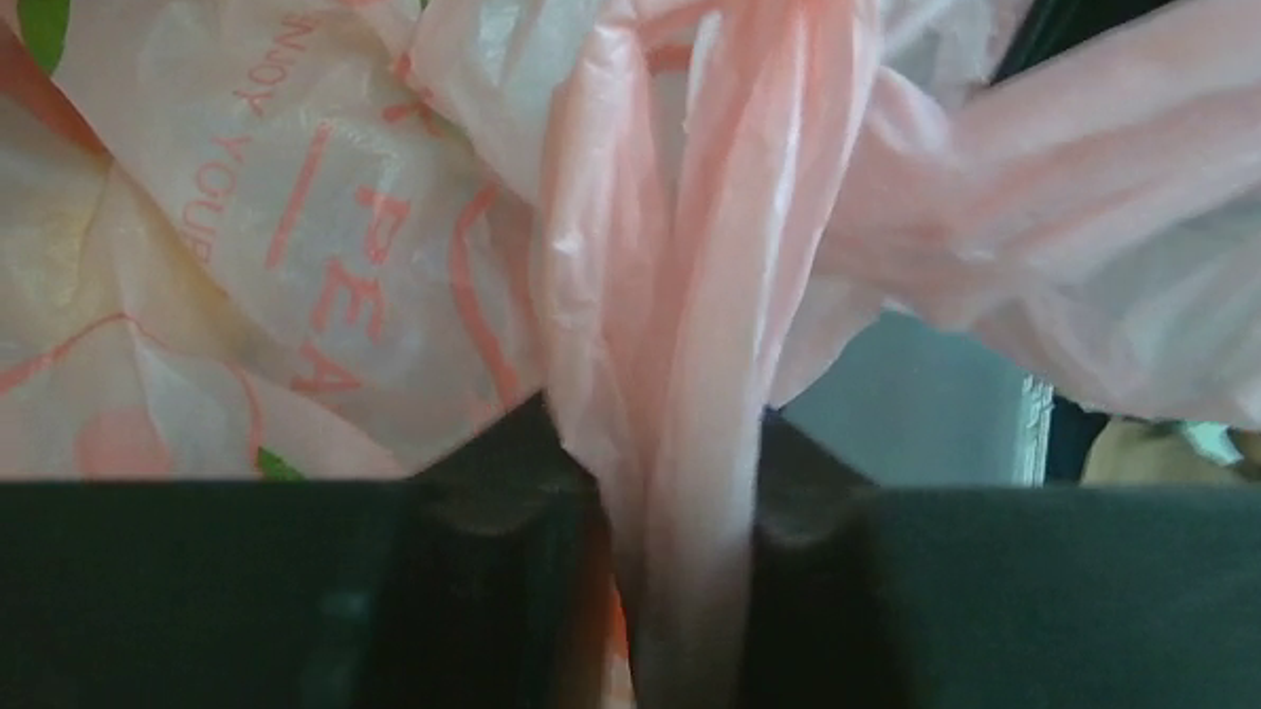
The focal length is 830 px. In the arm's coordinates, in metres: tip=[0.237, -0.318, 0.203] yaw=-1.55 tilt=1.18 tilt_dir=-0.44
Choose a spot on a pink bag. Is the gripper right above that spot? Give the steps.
Pink bag: at (449, 70)
Going straight down, the gripper lands at: (476, 338)
Error right in the picture ≈ -0.009 m
Error up in the picture ≈ 0.059 m
Picture right, in the arm's axes = (cos(yaw), sin(yaw)) = (cos(-1.55), sin(-1.55)) = (0.021, -1.000)
Picture up, in the arm's axes = (-sin(yaw), cos(yaw)) = (1.000, 0.021)
Move = error right * picture right + error up * picture up = -0.009 * (0.021, -1.000) + 0.059 * (1.000, 0.021) = (0.059, 0.010) m
Target = tip + move = (0.237, -0.318) + (0.059, 0.010) = (0.296, -0.308) m
Distance to move = sqrt(0.059^2 + 0.010^2) = 0.060 m
Lined up (within 0.02 m)? 0.060 >= 0.02, so no
